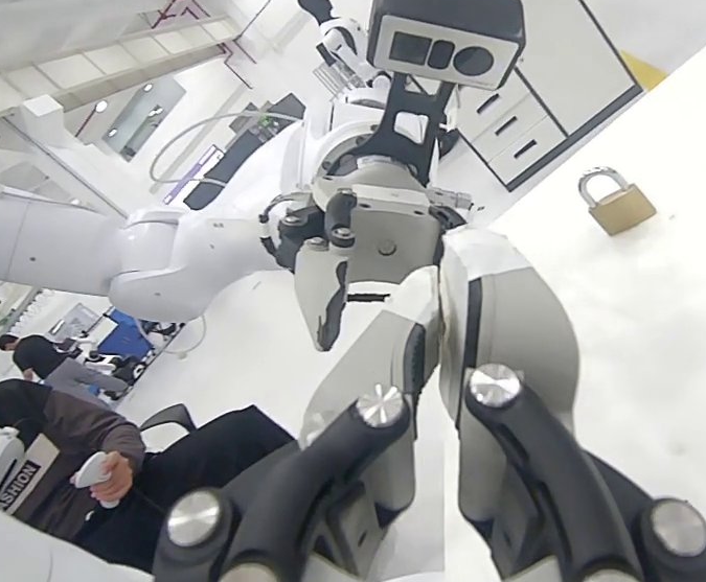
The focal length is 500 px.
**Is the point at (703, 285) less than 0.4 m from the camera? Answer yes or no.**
Yes

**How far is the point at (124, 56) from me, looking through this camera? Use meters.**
5.752 m

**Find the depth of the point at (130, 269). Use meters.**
0.507 m

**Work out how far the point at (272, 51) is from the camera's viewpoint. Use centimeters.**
642.2 cm

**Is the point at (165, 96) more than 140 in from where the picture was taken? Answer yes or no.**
Yes

